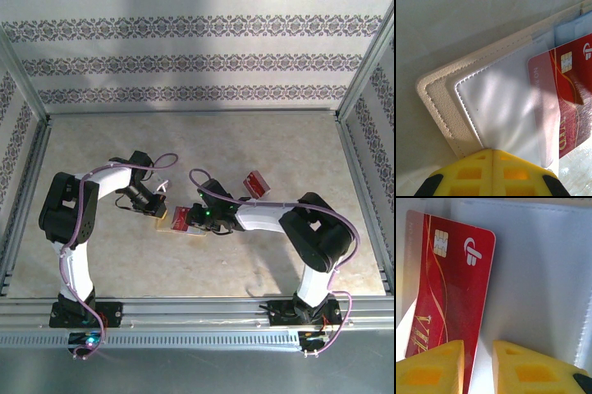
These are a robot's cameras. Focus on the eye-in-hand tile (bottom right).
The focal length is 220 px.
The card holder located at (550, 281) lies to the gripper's right.
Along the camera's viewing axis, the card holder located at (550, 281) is 7 centimeters out.
